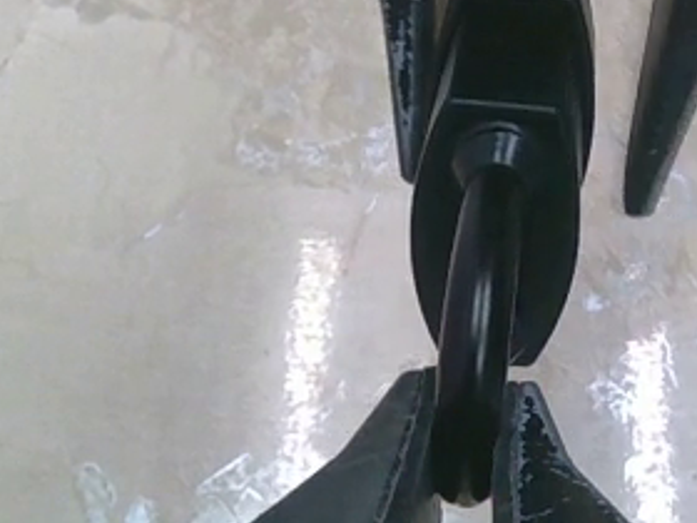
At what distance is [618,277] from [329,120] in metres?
0.158

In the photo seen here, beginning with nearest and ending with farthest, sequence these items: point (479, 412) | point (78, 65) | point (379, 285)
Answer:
point (479, 412) → point (379, 285) → point (78, 65)

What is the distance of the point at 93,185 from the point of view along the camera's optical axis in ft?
1.538

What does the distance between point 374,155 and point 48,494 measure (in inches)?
7.94

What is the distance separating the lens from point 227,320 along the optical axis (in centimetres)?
43.9

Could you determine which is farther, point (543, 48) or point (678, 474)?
point (678, 474)

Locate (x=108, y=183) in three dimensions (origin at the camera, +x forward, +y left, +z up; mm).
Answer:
(469, 107, 36)

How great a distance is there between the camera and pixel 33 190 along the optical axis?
1.537ft

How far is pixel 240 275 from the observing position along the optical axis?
0.447 m

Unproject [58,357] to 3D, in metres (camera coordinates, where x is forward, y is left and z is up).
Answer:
(0.435, 0.119, -0.040)

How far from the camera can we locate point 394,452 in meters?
0.113

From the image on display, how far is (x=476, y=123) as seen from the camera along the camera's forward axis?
0.137 meters

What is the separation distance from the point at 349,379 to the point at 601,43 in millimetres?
221

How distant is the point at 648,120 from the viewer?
6.78 inches

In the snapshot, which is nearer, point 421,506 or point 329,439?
point 421,506

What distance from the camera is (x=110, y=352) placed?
17.13 inches

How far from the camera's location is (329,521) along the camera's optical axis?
0.093 metres

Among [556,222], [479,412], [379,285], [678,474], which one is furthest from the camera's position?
[379,285]

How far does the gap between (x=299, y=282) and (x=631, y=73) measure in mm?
202

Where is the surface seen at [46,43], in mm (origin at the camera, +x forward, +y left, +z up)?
(503, 145, 107)

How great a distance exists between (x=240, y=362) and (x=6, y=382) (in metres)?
0.094

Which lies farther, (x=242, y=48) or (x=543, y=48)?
(x=242, y=48)

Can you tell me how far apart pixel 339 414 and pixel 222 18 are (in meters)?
0.215
